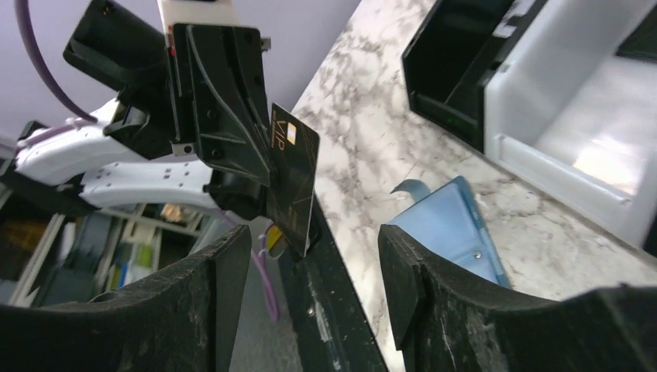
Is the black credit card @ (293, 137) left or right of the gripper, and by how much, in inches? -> 0.6 inches to the left, approximately.
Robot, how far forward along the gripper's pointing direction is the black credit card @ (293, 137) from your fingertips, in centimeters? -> 6.4 centimeters forward.
